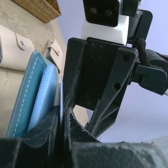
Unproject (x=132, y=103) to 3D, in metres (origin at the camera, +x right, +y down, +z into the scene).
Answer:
(0.214, 0.087, 0.692)

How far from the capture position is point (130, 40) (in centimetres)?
25.6

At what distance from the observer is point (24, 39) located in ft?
1.020

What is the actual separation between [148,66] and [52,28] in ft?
1.431

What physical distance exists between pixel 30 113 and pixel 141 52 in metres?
0.214

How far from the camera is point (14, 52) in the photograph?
10.48 inches

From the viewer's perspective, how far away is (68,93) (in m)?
0.177

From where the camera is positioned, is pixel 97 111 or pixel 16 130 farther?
pixel 97 111

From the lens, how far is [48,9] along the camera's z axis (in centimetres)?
44.1

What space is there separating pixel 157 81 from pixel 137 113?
1.538ft

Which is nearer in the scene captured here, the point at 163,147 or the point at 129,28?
the point at 129,28

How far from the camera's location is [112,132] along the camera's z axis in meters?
0.731

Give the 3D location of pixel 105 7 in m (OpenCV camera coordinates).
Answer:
(0.023, -0.083, 0.167)

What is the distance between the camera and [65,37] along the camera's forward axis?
720 mm

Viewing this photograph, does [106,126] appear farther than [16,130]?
Yes

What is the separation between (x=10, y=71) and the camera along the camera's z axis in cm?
27.9

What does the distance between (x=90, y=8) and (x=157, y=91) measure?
194mm
